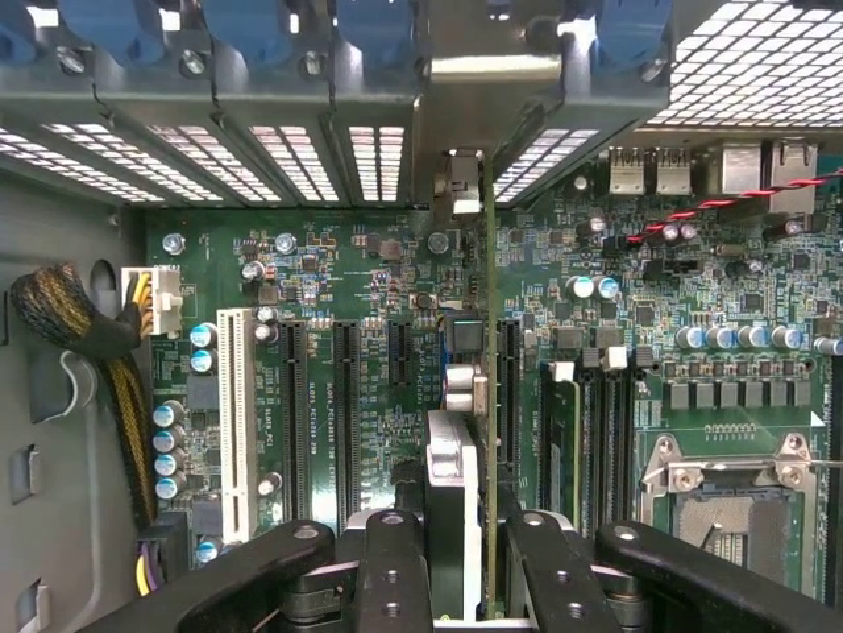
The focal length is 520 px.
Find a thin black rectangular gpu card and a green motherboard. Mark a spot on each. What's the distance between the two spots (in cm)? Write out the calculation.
Thin black rectangular gpu card: at (473, 501), depth ≈ 11.8 cm
Green motherboard: at (356, 343), depth ≈ 20.0 cm
Gap in the image plane ≈ 4.9 cm
Depth gap = 20.0 − 11.8 = 8.2 cm
Distance = √(gap in the image plane² + depth gap²) = √(4.9² + 8.2²) = 9.6 cm
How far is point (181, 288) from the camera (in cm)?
19.6
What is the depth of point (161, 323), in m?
0.177
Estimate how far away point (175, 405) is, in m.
0.196
